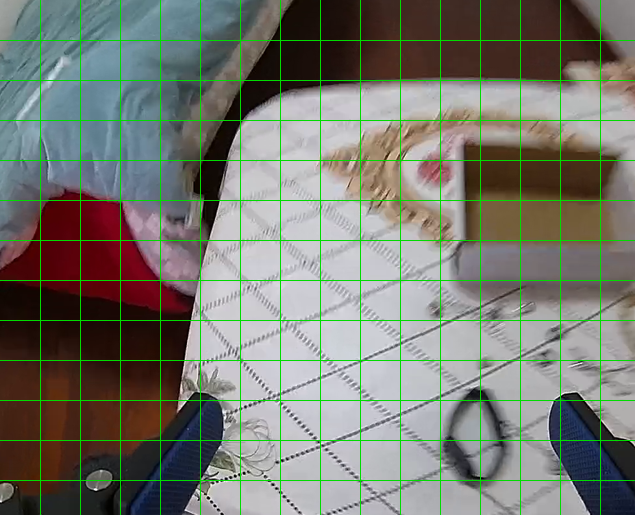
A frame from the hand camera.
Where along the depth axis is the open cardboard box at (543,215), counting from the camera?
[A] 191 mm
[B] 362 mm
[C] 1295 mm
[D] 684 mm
[B]
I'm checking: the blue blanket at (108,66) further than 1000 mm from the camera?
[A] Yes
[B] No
[B]
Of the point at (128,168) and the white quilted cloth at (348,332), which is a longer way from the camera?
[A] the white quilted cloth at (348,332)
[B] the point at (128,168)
[B]
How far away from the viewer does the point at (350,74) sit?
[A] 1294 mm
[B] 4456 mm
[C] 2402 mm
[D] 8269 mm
[A]
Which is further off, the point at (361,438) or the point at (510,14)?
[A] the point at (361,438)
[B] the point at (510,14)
[B]
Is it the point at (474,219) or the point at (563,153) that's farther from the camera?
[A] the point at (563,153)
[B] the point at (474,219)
[B]
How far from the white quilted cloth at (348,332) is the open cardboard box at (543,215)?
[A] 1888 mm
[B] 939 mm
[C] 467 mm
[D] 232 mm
[D]
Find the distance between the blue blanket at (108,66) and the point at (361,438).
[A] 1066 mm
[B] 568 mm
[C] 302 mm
[B]
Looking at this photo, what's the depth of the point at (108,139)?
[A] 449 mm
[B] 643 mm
[A]
